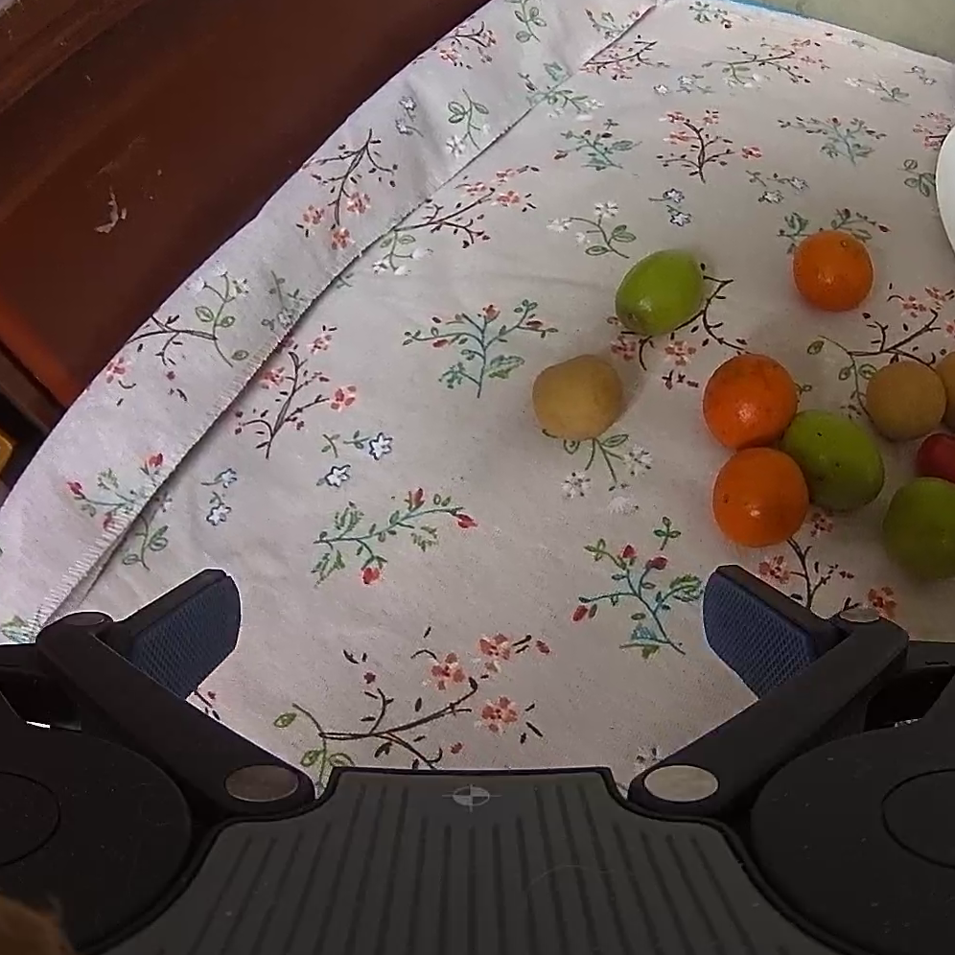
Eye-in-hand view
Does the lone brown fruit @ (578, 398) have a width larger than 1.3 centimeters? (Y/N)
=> Y
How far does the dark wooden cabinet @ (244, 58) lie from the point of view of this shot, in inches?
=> roughly 10.5 inches
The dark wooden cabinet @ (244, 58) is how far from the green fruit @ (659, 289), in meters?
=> roughly 0.194 meters
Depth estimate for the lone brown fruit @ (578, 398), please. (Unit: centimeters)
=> roughly 22.7 centimeters
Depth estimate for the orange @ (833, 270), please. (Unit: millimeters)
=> roughly 236 millimeters
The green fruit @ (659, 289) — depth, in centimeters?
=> roughly 24.6 centimeters
